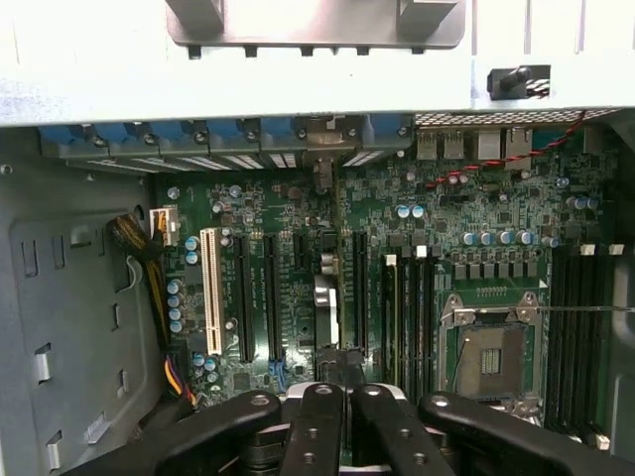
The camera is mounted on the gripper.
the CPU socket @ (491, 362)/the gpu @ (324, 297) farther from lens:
the CPU socket
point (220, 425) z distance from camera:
3.5 inches
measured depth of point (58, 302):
6.5 inches
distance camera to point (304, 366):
11.1 inches
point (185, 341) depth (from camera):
10.8 inches
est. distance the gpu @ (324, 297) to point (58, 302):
4.9 inches
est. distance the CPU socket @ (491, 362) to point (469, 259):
3.1 inches
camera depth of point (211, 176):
10.4 inches
